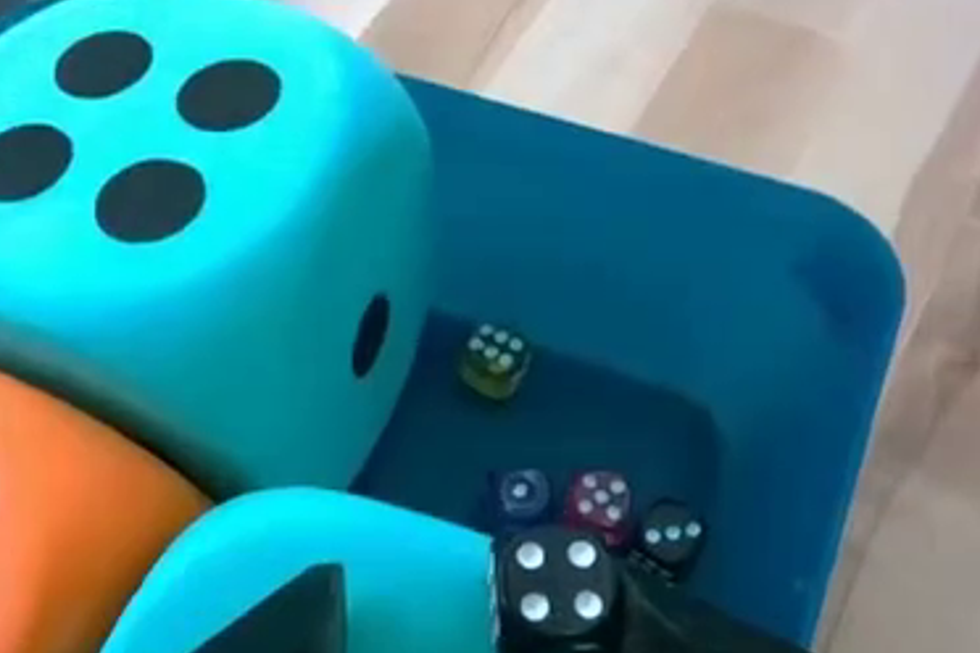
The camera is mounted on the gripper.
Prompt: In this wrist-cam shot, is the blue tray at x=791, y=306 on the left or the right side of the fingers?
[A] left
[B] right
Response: B

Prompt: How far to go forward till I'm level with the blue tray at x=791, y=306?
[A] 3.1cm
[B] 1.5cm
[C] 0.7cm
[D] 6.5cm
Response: D

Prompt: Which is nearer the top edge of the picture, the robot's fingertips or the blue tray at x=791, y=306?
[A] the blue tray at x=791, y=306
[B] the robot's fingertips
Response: A

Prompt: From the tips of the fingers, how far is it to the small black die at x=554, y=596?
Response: 1.4cm.

